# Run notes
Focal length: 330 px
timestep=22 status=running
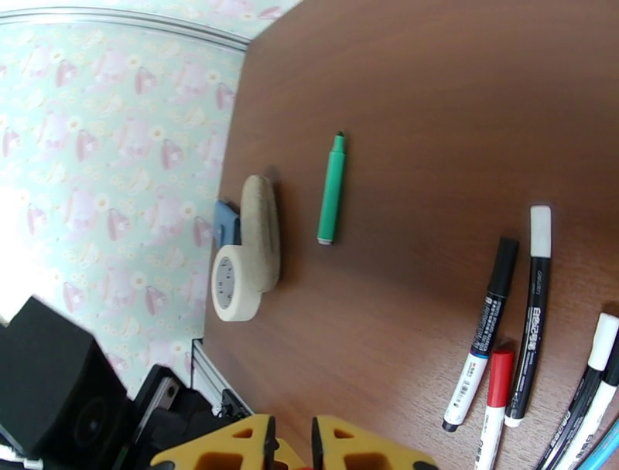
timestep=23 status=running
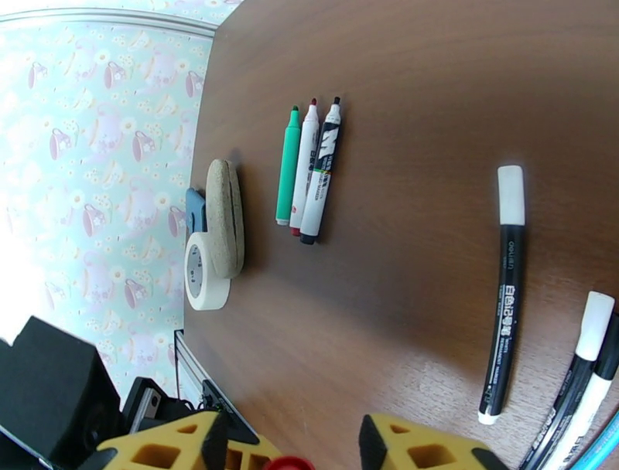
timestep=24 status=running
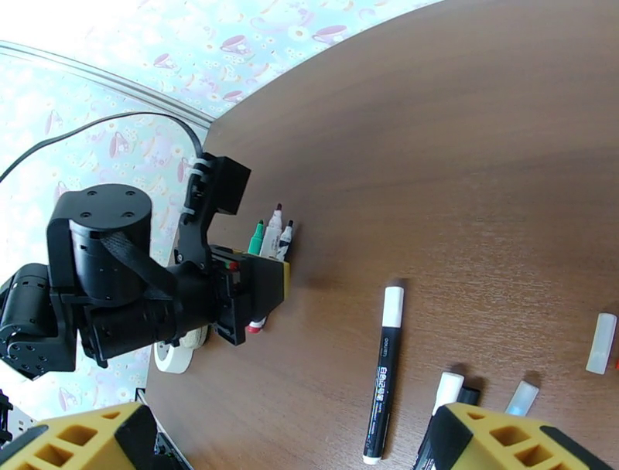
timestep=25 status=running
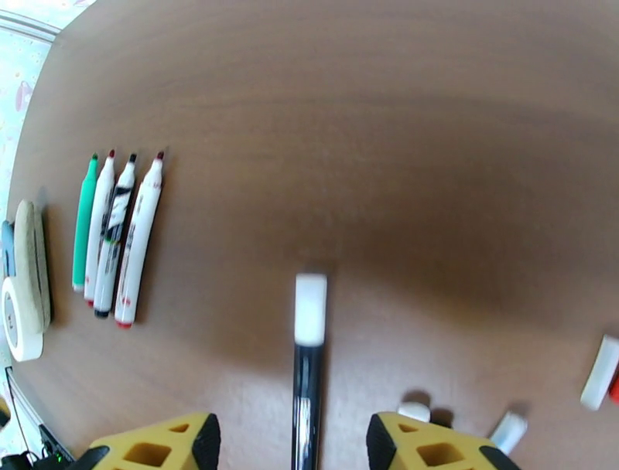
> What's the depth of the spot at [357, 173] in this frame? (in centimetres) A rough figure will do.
16
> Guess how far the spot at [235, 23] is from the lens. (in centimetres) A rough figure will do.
19
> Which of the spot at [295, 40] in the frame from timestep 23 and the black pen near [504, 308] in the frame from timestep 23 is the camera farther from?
spot at [295, 40] in the frame from timestep 23
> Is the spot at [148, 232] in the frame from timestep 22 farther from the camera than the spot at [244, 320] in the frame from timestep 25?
Yes
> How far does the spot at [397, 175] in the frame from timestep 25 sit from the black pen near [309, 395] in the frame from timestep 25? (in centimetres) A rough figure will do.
12
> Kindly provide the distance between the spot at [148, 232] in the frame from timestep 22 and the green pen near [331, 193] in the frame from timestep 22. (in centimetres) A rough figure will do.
47
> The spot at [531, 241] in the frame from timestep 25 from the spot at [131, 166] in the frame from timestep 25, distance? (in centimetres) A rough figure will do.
26
